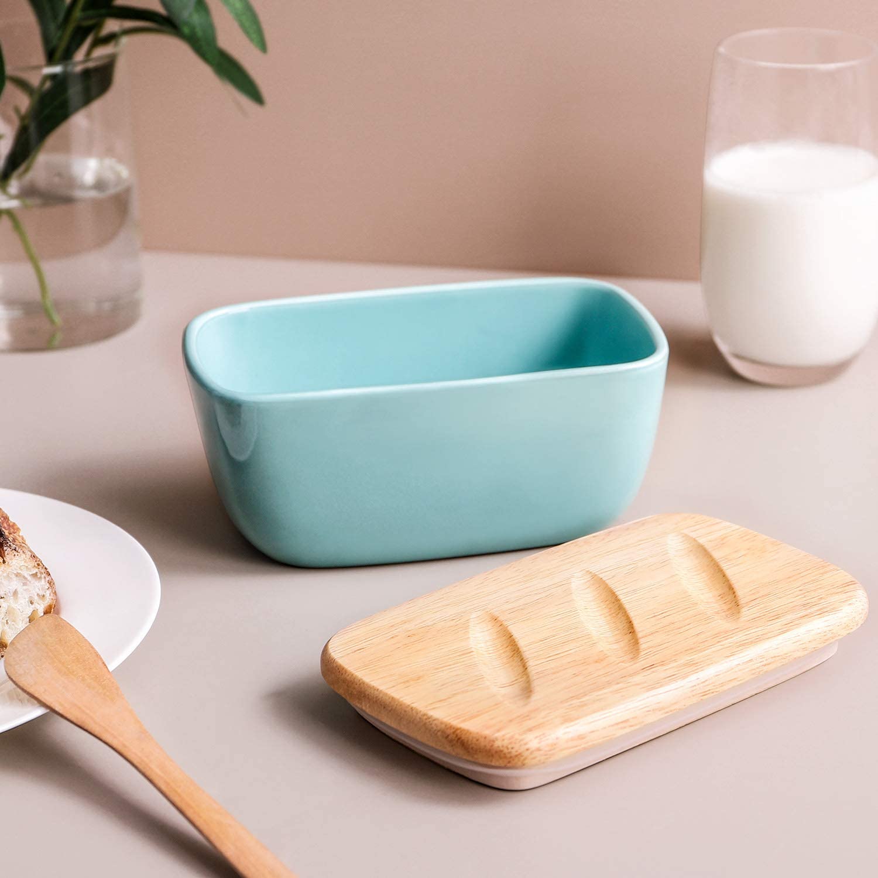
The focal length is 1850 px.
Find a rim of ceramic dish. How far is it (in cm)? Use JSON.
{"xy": [421, 386], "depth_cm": 59.3}
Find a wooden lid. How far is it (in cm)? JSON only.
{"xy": [589, 637], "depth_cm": 55.2}
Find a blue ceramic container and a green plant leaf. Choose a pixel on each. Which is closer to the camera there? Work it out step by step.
Blue ceramic container: at (426, 415), depth: about 59.4 cm
Green plant leaf: at (219, 68), depth: about 76.2 cm
Depths: 59.4 < 76.2
Answer: blue ceramic container
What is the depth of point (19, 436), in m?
0.719
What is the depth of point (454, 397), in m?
0.594
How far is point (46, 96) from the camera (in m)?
0.749
